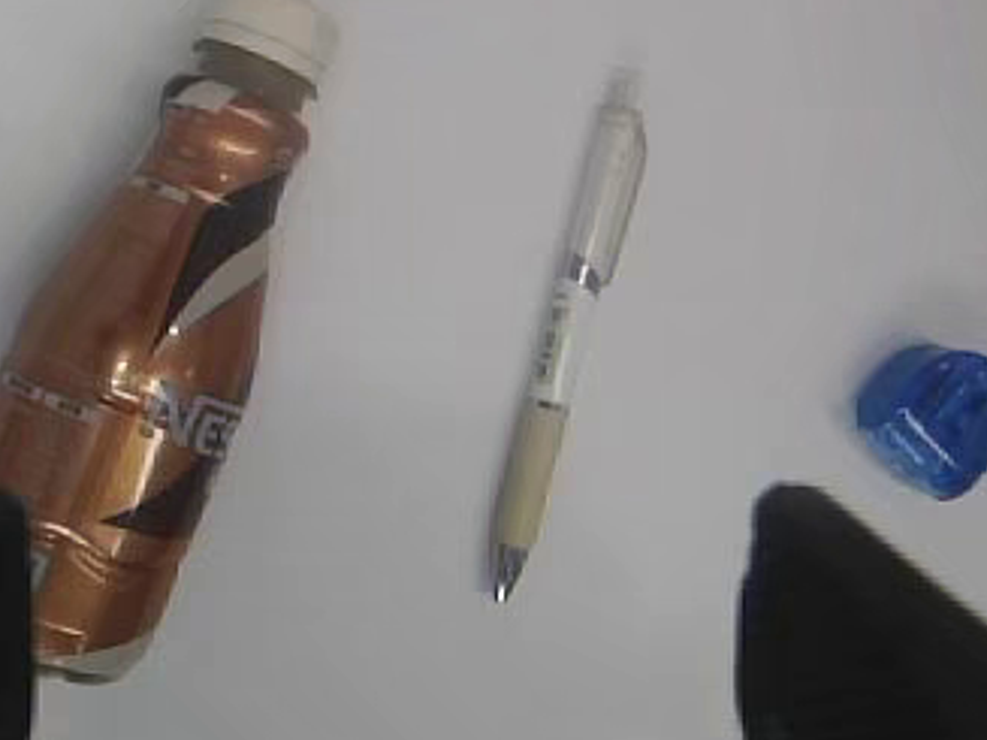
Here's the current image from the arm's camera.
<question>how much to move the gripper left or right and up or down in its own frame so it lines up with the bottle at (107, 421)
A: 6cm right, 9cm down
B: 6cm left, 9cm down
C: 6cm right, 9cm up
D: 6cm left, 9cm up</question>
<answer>B</answer>
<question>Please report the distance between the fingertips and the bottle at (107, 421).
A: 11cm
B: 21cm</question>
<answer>B</answer>
